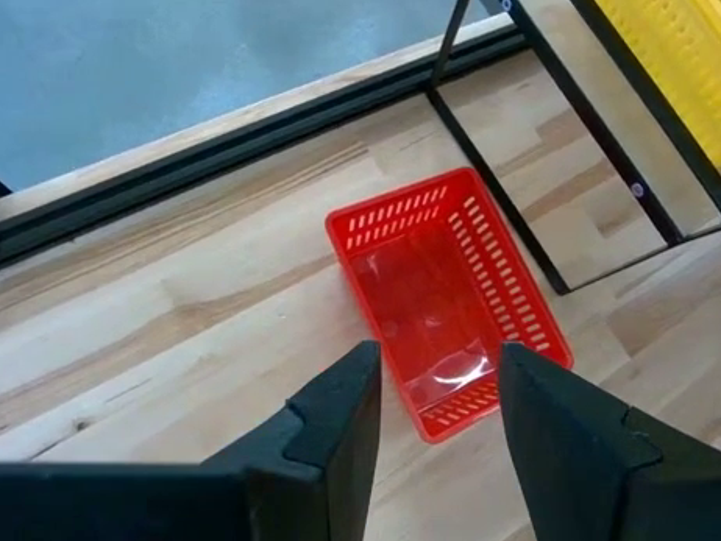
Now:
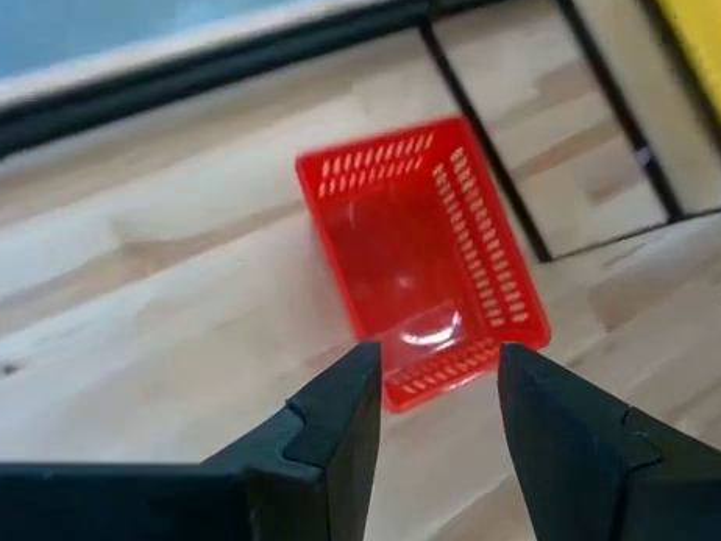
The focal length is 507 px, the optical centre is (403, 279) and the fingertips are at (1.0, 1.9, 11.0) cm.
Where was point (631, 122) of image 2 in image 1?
[620, 160]
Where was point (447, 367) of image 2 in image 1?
[477, 398]
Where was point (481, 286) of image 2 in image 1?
[503, 320]
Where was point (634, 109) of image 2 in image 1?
[622, 149]
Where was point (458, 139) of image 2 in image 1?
[469, 188]
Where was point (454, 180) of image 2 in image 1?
[469, 224]
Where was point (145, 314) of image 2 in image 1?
[199, 367]
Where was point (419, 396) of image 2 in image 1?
[453, 427]
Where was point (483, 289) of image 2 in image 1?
[504, 323]
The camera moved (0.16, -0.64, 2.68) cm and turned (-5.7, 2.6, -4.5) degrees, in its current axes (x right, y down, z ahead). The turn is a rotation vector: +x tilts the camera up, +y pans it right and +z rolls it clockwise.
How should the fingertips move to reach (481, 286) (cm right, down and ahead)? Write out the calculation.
Match in image 1: (503, 320)
Lens distortion: small, but the parallax is too slight for a reliable depth
Depth ≈ 35.0 cm
Right of the camera = (x - centre x) · depth / focal length = (481 - 403) · 35.0 / 507 = 5.4 cm
Down from the camera = (y - centre y) · depth / focal length = (286 - 279) · 35.0 / 507 = 0.5 cm
From the fingertips = (right, down, depth) - fingertips = (5.4, 0.5, 35.0) - (1.0, 1.9, 11.0) = (4.4, -1.4, 24.0) cm
Would closing now pinch that exact spot? no
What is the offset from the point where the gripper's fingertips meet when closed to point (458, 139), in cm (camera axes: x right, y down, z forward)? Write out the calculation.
Match in image 1: (469, 188)
Lens distortion: small
Without the rotation = (469, 188) rotated by (5.7, -2.6, 4.5) degrees = (456, 140)
Disparity in x = 456 - 458 = -2 px, too small to triangulate
Depth ≈ 32.2 cm
Right of the camera = (x - centre x) · depth / focal length = (458 - 403) · 32.2 / 507 = 3.5 cm
Down from the camera = (y - centre y) · depth / focal length = (139 - 279) · 32.2 / 507 = -8.9 cm
From the fingertips = (right, down, depth) - fingertips = (3.5, -8.9, 32.2) - (1.0, 1.9, 11.0) = (2.5, -10.8, 21.2) cm
Would closing now pinch that exact spot? no
